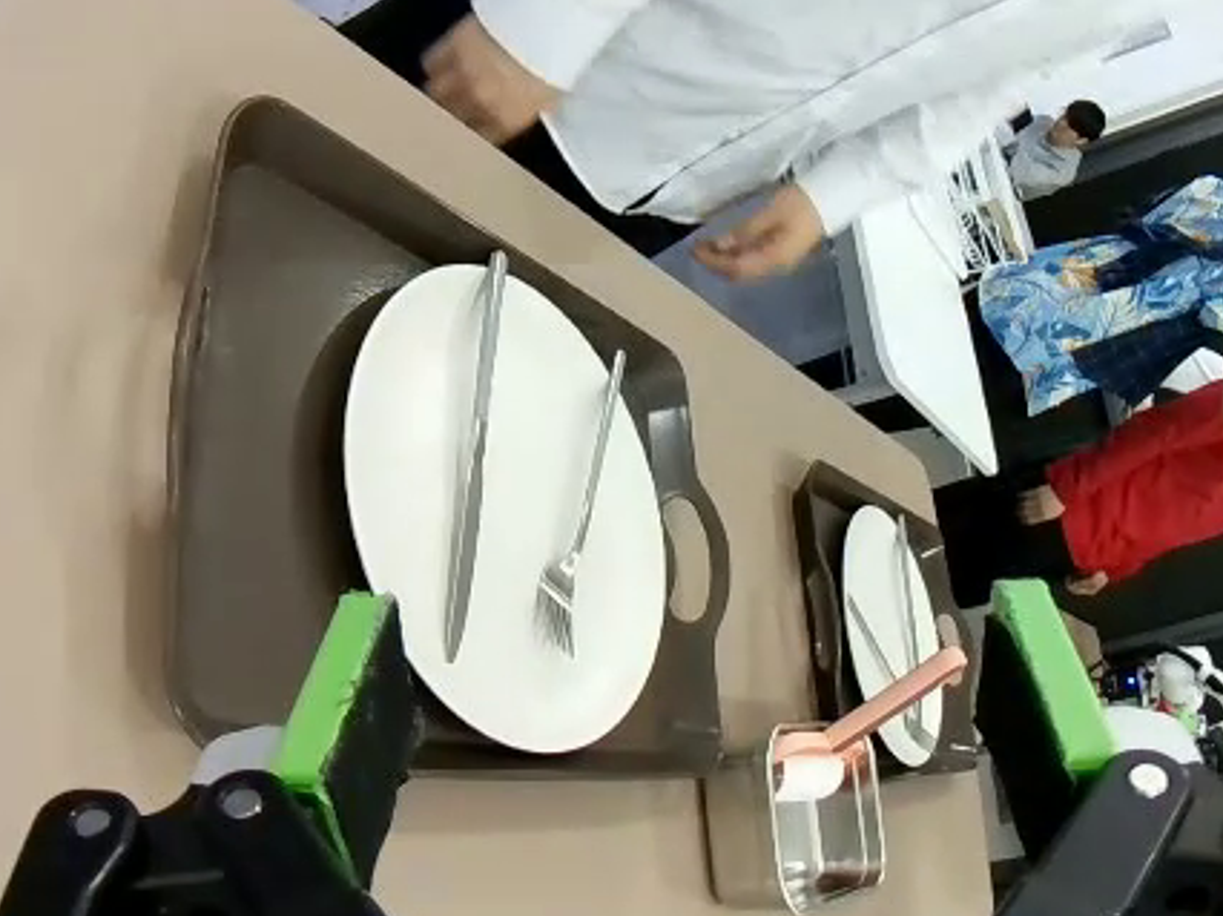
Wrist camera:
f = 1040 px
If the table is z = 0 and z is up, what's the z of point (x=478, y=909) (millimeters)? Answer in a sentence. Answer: Measured up from the table, point (x=478, y=909) is at 0 mm.
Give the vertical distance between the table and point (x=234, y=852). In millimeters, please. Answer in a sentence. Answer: Point (x=234, y=852) is 252 mm above the table.
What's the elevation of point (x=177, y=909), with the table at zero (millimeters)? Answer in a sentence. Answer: Relative to the table, the height of point (x=177, y=909) is 244 mm.
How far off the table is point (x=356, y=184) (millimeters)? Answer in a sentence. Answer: Relative to the table, the height of point (x=356, y=184) is 20 mm.
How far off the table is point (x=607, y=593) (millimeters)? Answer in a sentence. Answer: Relative to the table, the height of point (x=607, y=593) is 17 mm.
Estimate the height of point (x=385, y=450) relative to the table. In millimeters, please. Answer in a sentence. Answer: Measured up from the table, point (x=385, y=450) is at 18 mm.
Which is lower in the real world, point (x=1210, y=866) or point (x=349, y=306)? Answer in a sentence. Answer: Of point (x=1210, y=866) and point (x=349, y=306), point (x=349, y=306) is lower.
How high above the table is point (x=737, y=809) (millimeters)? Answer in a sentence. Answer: Point (x=737, y=809) is 29 mm above the table.
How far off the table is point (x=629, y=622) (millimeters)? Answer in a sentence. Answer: Measured up from the table, point (x=629, y=622) is at 20 mm.
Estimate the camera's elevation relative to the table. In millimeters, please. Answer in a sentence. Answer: The lens's height over the table is 339 mm.
